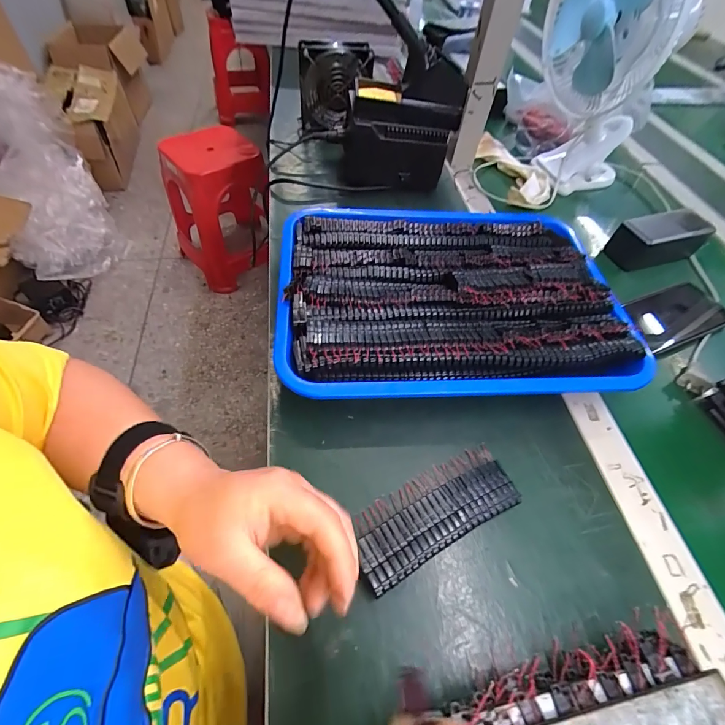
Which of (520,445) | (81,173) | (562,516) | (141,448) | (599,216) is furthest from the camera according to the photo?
(81,173)

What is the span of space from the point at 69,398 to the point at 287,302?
0.626 feet

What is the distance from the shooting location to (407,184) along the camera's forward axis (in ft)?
1.823

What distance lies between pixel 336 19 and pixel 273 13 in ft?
0.615

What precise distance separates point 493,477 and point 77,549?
0.294 meters

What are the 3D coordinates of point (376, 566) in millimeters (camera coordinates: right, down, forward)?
(10, 146, 261)

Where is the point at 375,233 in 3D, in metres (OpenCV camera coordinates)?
(0.014, -0.148, 0.421)

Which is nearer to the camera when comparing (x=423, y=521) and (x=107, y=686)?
(x=107, y=686)

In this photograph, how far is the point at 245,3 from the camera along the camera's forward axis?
98.2 centimetres

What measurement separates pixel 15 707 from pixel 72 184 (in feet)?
6.155

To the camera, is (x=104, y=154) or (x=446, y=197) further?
(x=104, y=154)

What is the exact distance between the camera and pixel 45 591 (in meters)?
0.192

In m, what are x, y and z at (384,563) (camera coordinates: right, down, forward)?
(0.016, 0.145, 0.263)

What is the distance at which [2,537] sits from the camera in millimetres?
183

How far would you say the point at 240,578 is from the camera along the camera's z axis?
0.194 m

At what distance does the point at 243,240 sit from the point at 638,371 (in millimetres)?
1602

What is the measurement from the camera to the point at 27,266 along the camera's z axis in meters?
1.513

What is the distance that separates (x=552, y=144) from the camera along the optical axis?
66.0 cm

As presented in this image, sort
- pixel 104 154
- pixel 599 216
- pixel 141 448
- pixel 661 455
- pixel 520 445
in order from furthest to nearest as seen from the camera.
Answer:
pixel 104 154
pixel 599 216
pixel 661 455
pixel 520 445
pixel 141 448

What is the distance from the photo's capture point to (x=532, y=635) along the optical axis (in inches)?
10.11

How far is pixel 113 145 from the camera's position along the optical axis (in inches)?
72.24

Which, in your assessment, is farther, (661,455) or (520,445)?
(661,455)

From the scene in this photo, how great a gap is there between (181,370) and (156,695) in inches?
46.08
